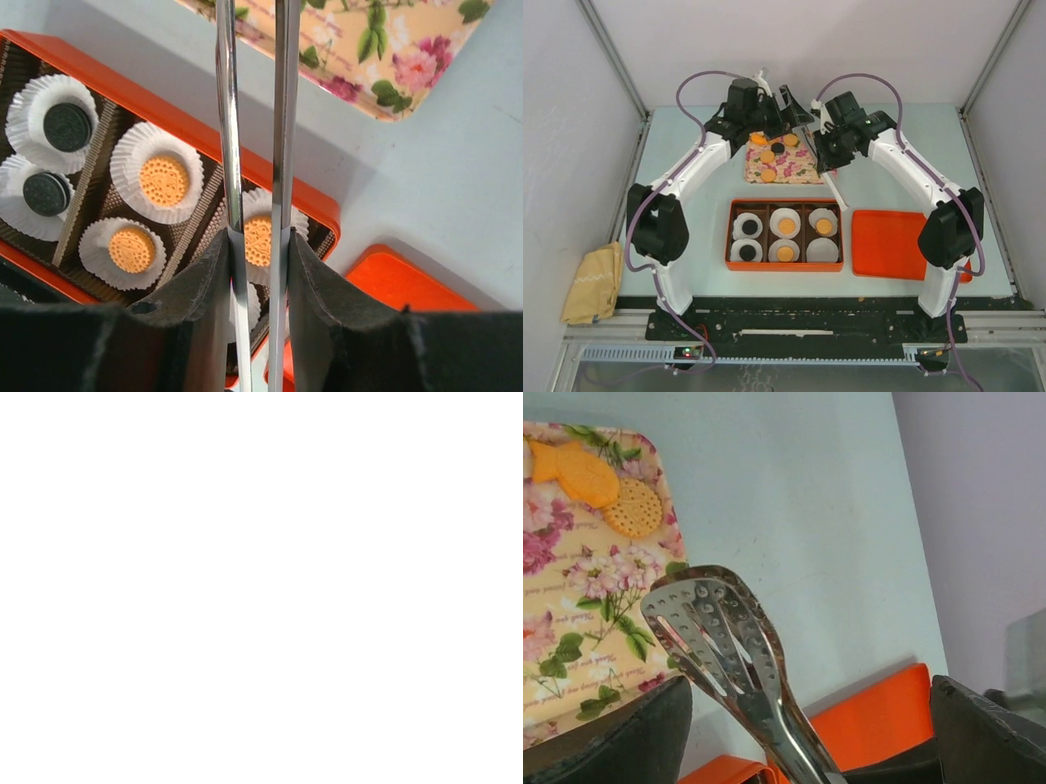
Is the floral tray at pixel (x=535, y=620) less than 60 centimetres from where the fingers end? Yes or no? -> Yes.
